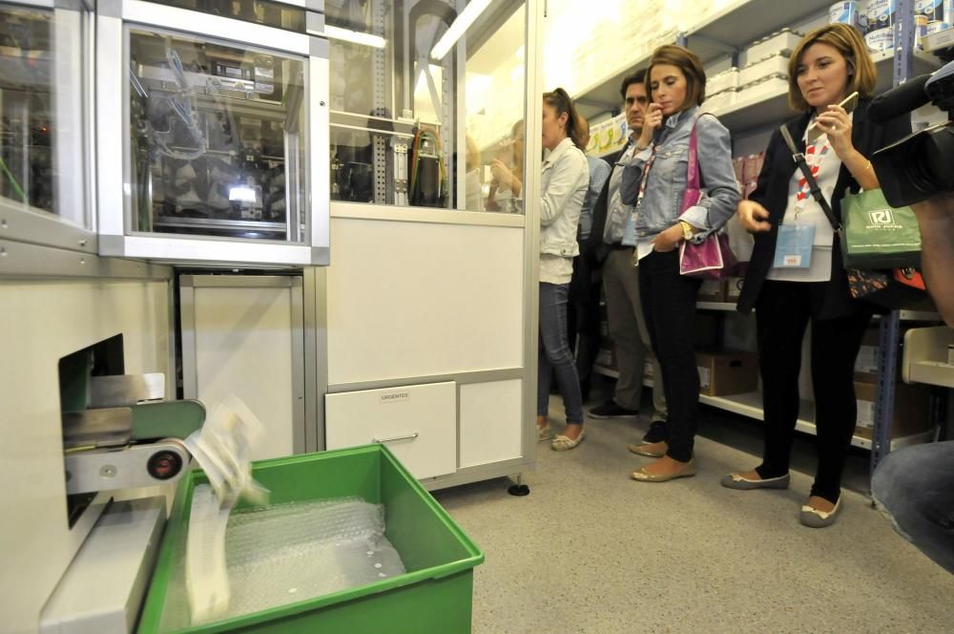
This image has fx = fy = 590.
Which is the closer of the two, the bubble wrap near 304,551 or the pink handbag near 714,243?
bubble wrap

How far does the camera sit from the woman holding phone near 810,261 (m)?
1.92

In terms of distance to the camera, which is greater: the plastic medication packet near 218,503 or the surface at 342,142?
surface at 342,142

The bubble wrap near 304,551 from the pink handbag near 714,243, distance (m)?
1.68

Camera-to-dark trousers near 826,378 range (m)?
1.89

